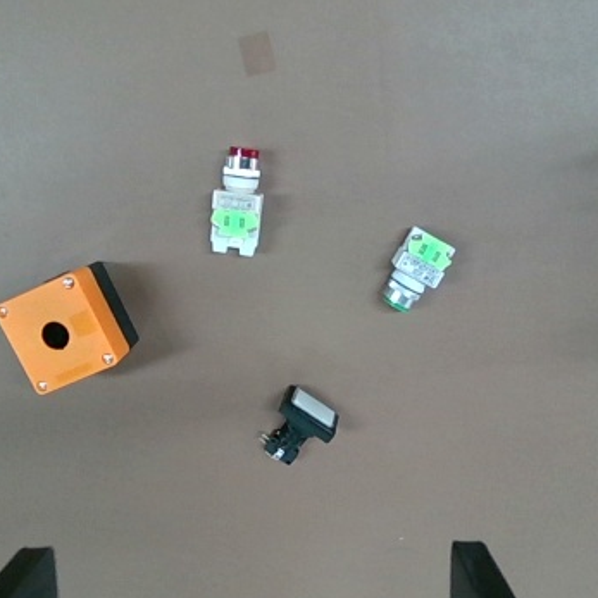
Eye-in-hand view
To line the gripper up with the red button at pixel (238, 205), it should move 0.038 m left and 0.109 m up.
